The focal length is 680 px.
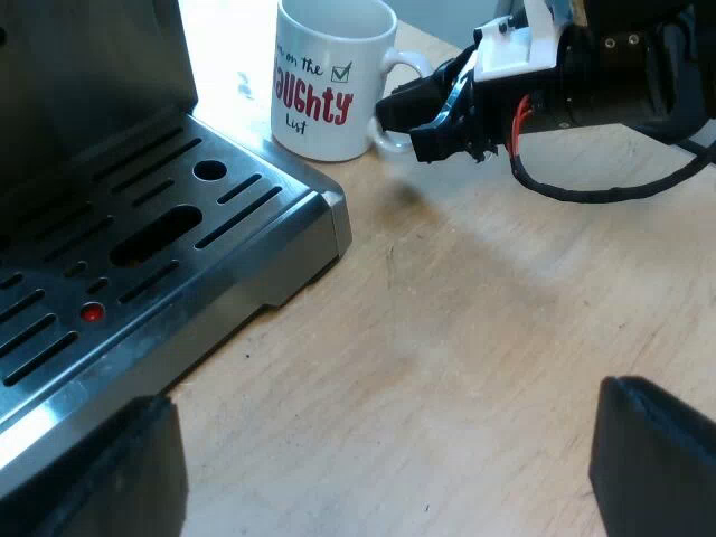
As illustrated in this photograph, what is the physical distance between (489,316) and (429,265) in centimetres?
5.3

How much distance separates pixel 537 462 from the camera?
0.357 m

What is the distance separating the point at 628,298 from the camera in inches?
17.55

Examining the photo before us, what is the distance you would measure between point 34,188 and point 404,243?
22.2 centimetres

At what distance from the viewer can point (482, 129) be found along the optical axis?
38.9 centimetres

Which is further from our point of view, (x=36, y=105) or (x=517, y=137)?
(x=517, y=137)

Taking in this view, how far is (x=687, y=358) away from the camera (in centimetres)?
41.8

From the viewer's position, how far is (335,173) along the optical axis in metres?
0.492

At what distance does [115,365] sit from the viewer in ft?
1.000

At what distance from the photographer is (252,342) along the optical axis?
385 mm

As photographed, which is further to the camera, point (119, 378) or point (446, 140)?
point (446, 140)

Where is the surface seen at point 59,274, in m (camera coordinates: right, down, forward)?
(-0.148, -0.005, 0.329)

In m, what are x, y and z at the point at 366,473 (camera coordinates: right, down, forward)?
(0.000, 0.094, 0.341)

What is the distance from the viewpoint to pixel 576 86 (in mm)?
349

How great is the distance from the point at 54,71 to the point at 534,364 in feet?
0.994

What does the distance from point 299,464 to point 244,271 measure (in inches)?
4.02

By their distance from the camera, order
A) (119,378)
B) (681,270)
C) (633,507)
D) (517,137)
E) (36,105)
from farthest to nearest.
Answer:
(681,270), (517,137), (36,105), (119,378), (633,507)

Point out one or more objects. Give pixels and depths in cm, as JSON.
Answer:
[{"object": "white mug", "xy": [324, 90], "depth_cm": 43.4}]
